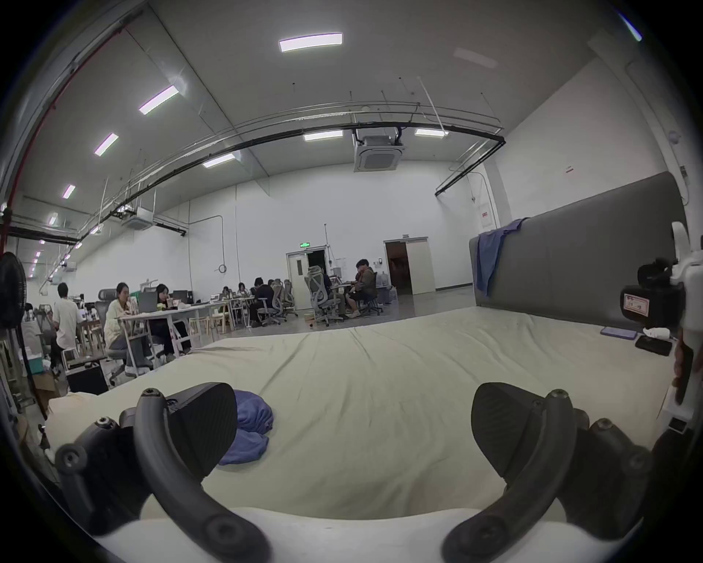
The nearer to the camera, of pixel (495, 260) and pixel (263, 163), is pixel (495, 260).
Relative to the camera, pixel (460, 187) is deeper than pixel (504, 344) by 6.77m.
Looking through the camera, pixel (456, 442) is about 0.27m away.
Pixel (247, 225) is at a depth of 7.06m.
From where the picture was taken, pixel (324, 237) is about 7.19m away.
